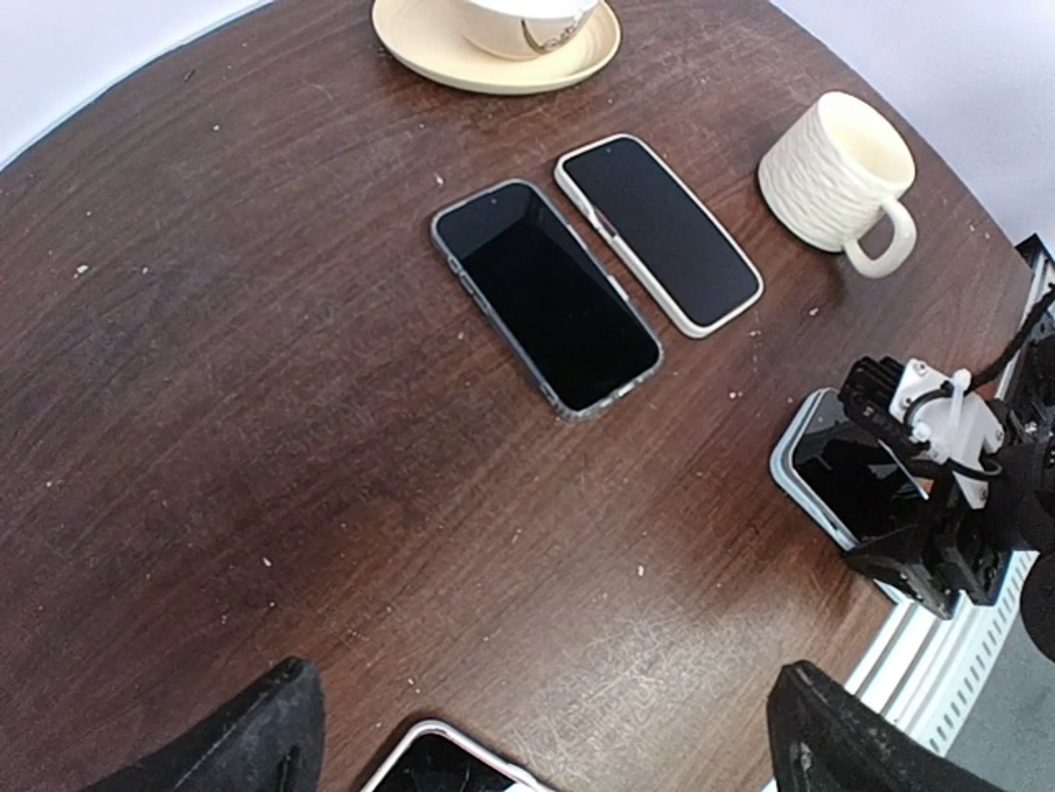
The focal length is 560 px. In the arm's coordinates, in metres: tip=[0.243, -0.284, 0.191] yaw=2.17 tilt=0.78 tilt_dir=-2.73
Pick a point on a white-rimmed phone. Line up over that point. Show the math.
White-rimmed phone: at (434, 759)
Going straight down, the gripper lands at: (479, 637)
Gap right in the picture ≈ -0.023 m
Gap up in the picture ≈ -0.063 m
Picture right, in the arm's axes = (cos(yaw), sin(yaw)) = (cos(2.17), sin(2.17)) = (-0.564, 0.826)
Picture up, in the arm's axes = (-sin(yaw), cos(yaw)) = (-0.826, -0.564)
Move = gap right × picture right + gap up × picture up = -0.023 × (-0.564, 0.826) + (-0.063) × (-0.826, -0.564) = (0.065, 0.017) m
Goal = tip + move = (0.243, -0.284) + (0.065, 0.017) = (0.308, -0.267) m
Length of the move = √(0.065² + 0.017²) = 0.067 m
Lined up before the move (within 0.02 m)? 0.067 ≥ 0.02, so no
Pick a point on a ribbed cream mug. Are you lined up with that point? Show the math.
Ribbed cream mug: at (841, 169)
Going straight down, the gripper lands at: (479, 637)
Gap right in the picture ≈ 0.217 m
Gap up in the picture ≈ 0.277 m
Picture right, in the arm's axes = (cos(yaw), sin(yaw)) = (cos(2.17), sin(2.17)) = (-0.564, 0.826)
Picture up, in the arm's axes = (-sin(yaw), cos(yaw)) = (-0.826, -0.564)
Move = gap right × picture right + gap up × picture up = 0.217 × (-0.564, 0.826) + 0.277 × (-0.826, -0.564) = (-0.351, 0.023) m
Goal = tip + move = (0.243, -0.284) + (-0.351, 0.023) = (-0.108, -0.261) m
Length of the move = √((-0.351)² + 0.023²) = 0.352 m
Lined up (within 0.02 m)? 0.352 ≥ 0.02, so no
